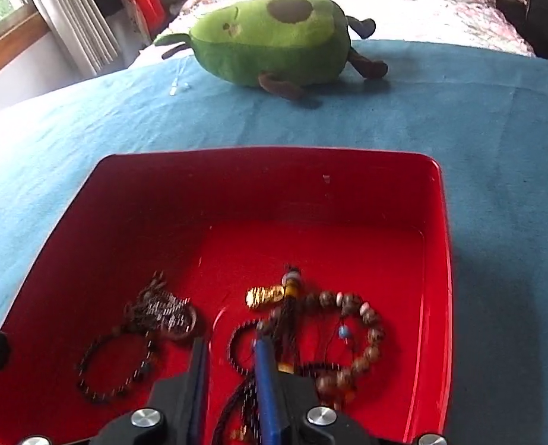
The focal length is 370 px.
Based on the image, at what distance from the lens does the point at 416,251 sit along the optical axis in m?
0.24

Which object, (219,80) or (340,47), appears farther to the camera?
(219,80)

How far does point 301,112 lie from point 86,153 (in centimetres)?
26.7

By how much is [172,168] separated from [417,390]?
223 millimetres

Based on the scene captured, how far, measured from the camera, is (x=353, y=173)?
0.23 metres

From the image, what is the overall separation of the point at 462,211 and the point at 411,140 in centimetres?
8.8

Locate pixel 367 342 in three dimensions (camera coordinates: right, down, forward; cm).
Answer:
(5.5, 6.8, 19.9)

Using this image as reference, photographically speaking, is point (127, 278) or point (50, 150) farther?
point (50, 150)

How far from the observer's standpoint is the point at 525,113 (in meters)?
0.31

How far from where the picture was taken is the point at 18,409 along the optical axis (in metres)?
0.18

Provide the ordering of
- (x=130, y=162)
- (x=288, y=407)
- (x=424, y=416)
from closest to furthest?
1. (x=288, y=407)
2. (x=424, y=416)
3. (x=130, y=162)

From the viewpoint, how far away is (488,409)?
163 mm

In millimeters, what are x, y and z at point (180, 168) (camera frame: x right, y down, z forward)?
(-68, -40, 261)

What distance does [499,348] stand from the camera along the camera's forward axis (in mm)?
184

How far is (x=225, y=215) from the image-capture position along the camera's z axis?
288 millimetres

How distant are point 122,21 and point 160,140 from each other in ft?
6.66

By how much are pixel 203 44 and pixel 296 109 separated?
0.13m

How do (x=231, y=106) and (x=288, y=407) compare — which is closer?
(x=288, y=407)

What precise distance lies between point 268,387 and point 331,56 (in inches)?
13.75

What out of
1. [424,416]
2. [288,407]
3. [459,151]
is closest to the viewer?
[288,407]

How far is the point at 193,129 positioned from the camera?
1.249 ft

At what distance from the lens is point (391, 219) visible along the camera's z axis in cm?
24.5

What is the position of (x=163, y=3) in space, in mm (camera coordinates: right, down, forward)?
(-712, -1558, 2144)
